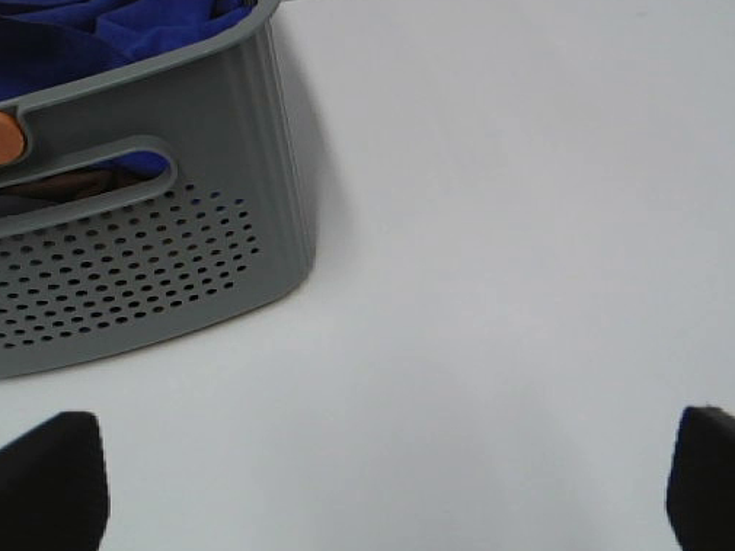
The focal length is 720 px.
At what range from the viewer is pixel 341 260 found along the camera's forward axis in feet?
1.569

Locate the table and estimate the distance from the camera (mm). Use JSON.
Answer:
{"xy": [537, 244], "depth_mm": 472}

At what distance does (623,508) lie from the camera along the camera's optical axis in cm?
35.7

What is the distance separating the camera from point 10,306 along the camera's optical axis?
0.382 meters

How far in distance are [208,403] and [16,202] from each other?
0.151 m

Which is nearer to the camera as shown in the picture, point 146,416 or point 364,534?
point 364,534

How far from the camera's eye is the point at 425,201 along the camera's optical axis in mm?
507

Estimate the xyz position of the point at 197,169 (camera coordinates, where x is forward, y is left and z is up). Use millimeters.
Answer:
(349, 82, 51)

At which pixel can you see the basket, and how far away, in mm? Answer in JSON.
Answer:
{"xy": [115, 268], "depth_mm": 381}

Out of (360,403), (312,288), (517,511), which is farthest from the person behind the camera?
(312,288)

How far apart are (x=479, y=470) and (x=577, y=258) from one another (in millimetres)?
162

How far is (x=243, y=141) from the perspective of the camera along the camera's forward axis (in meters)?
0.350

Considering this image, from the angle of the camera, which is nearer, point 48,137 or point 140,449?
point 48,137

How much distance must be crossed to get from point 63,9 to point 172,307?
10.44 inches

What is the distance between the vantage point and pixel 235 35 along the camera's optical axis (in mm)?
308

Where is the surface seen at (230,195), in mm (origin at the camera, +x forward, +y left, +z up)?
(372, 70, 41)

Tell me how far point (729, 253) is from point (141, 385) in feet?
1.222

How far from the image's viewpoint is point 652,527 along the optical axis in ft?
1.147

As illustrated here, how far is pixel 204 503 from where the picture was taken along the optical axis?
38.0 centimetres

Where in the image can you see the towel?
(56,21)
